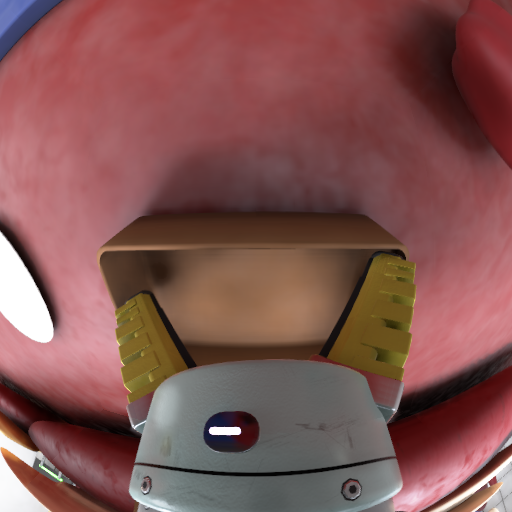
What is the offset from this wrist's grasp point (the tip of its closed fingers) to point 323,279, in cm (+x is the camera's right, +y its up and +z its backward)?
(4.5, 0.5, -4.0)

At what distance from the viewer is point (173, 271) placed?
0.152 metres

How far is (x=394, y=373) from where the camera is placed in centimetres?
4.6

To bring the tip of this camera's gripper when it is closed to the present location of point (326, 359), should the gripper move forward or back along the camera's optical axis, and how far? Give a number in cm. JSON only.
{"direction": "back", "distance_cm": 6.1}

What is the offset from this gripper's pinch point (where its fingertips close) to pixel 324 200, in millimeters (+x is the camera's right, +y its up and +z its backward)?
(40, 56, -17)

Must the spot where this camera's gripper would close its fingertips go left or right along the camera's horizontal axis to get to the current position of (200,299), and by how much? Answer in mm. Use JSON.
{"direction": "left", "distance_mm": 44}

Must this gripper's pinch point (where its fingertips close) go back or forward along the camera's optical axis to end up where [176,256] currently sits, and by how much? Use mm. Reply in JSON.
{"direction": "forward", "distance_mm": 30}

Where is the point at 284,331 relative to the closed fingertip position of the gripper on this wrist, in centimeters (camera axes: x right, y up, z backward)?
(2.1, -4.1, -6.4)

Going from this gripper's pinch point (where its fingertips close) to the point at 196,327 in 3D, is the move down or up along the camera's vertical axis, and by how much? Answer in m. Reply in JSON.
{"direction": "down", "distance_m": 0.038}

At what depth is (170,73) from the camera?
95mm

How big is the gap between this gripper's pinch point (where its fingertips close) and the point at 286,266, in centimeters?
4.1

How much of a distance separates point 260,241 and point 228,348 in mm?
126

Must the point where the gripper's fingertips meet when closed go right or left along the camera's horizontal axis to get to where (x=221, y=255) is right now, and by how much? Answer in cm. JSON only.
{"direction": "left", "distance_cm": 2.5}

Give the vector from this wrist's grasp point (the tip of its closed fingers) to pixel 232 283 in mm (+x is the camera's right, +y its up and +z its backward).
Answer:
(-19, 2, -40)

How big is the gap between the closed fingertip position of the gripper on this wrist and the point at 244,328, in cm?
7.3

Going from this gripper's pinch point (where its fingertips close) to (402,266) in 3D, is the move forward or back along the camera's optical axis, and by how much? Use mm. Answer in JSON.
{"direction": "back", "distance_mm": 31}

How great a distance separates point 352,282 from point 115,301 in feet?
0.519

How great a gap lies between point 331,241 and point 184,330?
0.476 feet

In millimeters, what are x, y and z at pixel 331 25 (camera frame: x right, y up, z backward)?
(45, 138, -79)

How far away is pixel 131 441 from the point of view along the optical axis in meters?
0.284
